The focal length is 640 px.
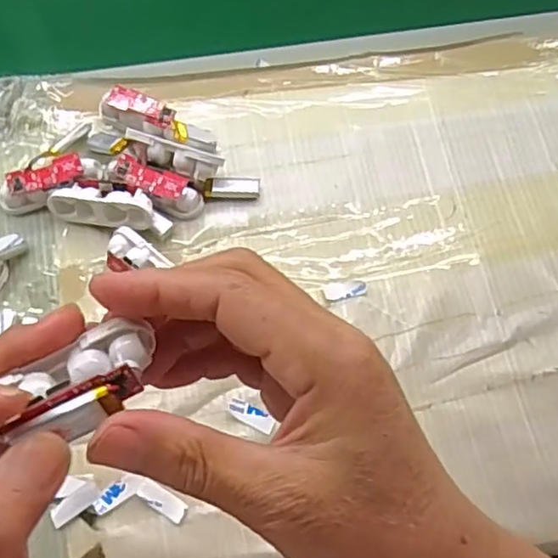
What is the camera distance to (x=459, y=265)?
389mm

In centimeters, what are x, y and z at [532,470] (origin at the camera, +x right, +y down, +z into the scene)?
(13.4, 10.2, 34.3)

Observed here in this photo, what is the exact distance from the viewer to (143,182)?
1.247 ft

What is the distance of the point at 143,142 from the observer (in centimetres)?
38.8

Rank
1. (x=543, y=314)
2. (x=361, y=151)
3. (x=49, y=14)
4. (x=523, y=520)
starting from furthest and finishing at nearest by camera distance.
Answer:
1. (x=49, y=14)
2. (x=361, y=151)
3. (x=543, y=314)
4. (x=523, y=520)

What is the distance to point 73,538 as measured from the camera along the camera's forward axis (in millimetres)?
321

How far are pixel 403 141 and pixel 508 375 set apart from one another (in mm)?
163

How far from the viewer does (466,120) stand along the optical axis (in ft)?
1.42

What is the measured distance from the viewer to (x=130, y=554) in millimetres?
319

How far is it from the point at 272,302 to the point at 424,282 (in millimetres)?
205

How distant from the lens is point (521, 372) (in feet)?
1.19

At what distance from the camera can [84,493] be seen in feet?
1.07

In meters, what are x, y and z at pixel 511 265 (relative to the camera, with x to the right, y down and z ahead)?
(0.141, -0.008, 0.391)

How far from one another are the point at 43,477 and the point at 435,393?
23.0 cm

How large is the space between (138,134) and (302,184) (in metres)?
0.11

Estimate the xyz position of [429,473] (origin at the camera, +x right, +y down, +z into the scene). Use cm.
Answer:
(4.7, 6.1, 20.2)

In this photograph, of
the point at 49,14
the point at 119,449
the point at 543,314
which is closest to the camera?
the point at 119,449

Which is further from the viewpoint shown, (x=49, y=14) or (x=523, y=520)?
(x=49, y=14)

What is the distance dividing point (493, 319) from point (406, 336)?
54mm

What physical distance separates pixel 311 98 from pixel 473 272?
0.514ft

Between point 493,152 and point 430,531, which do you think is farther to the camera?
point 493,152

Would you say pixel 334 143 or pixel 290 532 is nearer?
pixel 290 532

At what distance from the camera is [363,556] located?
186 mm
